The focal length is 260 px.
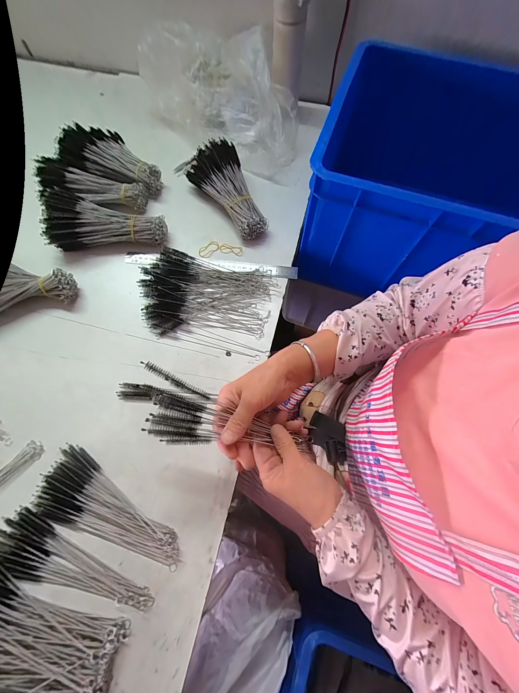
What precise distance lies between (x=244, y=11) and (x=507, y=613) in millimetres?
958

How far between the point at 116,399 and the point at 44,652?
29.0 centimetres

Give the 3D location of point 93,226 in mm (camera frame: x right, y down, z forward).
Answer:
(-300, -217, 478)

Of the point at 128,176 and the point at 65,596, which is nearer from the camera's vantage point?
the point at 65,596

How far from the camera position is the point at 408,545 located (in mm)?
219

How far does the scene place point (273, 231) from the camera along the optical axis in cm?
53.6

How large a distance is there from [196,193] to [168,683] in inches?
30.32

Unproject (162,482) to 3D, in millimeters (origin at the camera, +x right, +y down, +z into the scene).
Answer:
(-139, 195, 378)

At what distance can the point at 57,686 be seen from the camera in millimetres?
290

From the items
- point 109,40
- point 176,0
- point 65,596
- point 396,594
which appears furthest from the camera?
point 109,40

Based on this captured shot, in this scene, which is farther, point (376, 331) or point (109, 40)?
point (109, 40)

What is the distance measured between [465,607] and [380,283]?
46.2cm

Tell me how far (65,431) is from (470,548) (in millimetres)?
481

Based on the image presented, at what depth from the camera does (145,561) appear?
34.6 centimetres

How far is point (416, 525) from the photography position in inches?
8.28

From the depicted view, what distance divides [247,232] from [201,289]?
14.4 cm

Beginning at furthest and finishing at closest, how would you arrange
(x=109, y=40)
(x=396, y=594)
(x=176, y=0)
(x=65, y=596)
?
1. (x=109, y=40)
2. (x=176, y=0)
3. (x=65, y=596)
4. (x=396, y=594)

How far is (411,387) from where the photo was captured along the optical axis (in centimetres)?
25.4

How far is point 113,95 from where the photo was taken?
67.4 cm

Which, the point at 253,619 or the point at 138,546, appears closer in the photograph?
the point at 138,546

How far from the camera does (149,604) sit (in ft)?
1.082

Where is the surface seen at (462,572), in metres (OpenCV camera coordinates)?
(0.136, 0.152, 0.178)

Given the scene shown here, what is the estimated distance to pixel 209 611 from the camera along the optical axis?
58.0 cm
